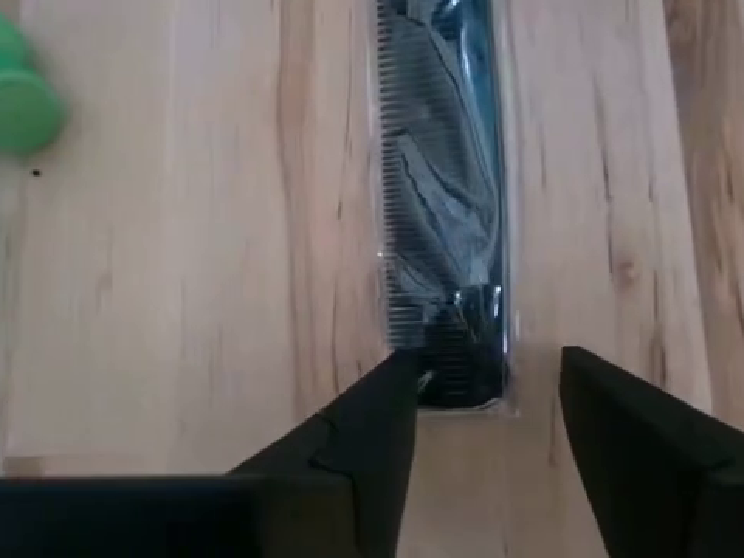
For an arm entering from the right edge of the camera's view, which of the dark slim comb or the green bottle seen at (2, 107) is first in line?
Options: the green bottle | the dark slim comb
the dark slim comb

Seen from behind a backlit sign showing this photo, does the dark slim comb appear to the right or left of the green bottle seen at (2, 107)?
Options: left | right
left

